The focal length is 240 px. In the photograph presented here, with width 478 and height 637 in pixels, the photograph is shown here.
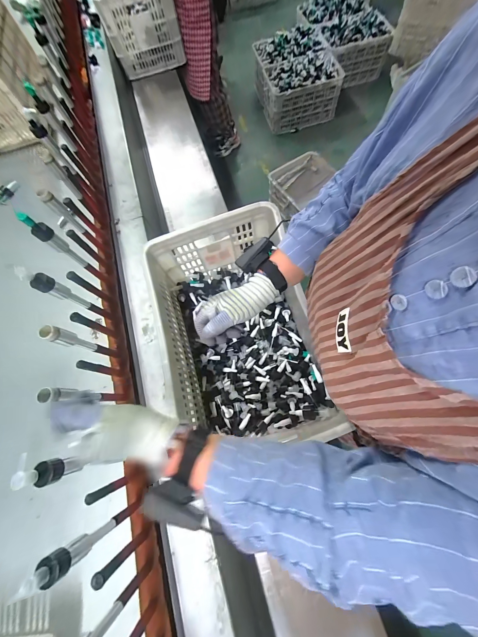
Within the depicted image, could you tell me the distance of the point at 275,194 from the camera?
4.955 feet

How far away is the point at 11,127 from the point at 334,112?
2033mm

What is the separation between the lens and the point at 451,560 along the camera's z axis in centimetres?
16.3

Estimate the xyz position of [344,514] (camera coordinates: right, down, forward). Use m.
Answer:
(0.098, 0.181, 0.225)

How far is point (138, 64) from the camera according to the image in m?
1.148

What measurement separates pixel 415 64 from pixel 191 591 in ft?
9.267

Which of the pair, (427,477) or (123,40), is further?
(123,40)

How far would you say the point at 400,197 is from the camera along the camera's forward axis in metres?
0.215

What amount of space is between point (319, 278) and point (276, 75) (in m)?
2.064

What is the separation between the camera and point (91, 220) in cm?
66.9

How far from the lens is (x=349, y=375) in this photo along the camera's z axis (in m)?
0.249

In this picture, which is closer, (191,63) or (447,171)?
(447,171)

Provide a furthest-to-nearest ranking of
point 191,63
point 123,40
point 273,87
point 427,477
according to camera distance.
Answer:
1. point 273,87
2. point 191,63
3. point 123,40
4. point 427,477

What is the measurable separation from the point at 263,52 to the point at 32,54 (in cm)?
158.0

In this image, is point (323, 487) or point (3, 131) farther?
point (3, 131)

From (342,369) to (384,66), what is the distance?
270.2 cm

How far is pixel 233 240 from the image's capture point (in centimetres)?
69.3

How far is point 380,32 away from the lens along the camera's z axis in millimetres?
1645

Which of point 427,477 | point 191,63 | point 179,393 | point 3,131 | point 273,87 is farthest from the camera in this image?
point 273,87

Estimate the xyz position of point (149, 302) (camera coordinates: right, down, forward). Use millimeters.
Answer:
(-242, -44, 660)

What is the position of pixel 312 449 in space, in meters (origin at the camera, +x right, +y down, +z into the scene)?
(0.094, 0.167, 0.309)

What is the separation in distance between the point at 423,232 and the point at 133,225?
75.3 cm

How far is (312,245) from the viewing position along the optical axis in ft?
1.292
